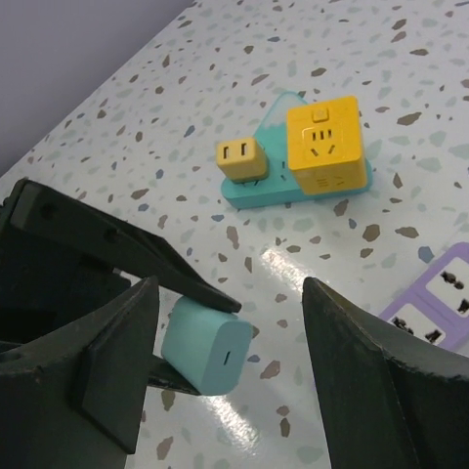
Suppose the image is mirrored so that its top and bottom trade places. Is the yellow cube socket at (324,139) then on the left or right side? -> right
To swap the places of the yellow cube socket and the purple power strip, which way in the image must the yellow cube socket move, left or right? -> right
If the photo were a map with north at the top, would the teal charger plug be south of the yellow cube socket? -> yes
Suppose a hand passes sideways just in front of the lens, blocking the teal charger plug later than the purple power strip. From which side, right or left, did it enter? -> right
